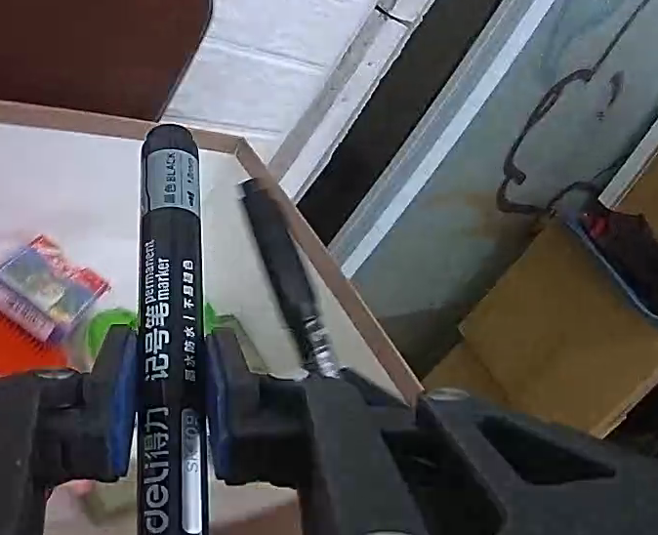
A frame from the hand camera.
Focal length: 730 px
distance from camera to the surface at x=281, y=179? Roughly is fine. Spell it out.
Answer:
six hundred ninety-one millimetres
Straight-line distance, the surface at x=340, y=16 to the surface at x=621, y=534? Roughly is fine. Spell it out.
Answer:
five hundred eighty-four millimetres
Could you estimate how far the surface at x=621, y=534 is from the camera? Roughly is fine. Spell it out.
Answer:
sixty-five millimetres
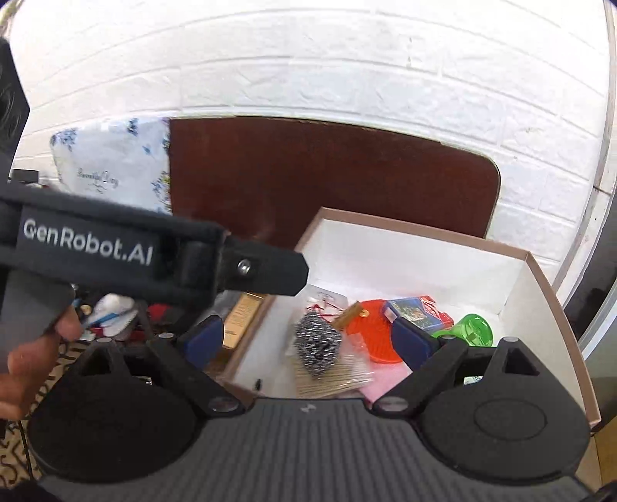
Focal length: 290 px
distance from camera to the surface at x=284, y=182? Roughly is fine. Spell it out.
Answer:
three hundred eighty-five millimetres
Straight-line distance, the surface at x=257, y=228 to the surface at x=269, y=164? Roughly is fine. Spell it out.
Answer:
one hundred three millimetres
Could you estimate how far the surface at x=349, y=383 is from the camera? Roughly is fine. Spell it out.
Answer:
two hundred forty-eight millimetres
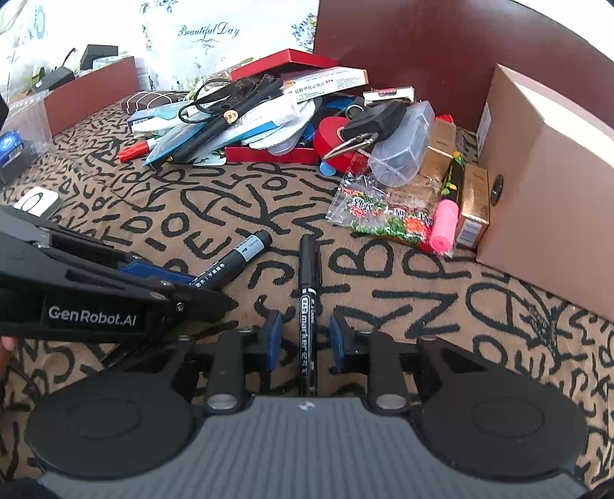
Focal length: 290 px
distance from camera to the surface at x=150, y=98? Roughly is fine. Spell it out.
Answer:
three hundred eighty-five millimetres
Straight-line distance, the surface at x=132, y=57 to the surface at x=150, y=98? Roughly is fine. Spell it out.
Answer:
three hundred twenty-one millimetres
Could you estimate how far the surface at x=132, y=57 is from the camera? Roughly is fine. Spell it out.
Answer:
five hundred four millimetres
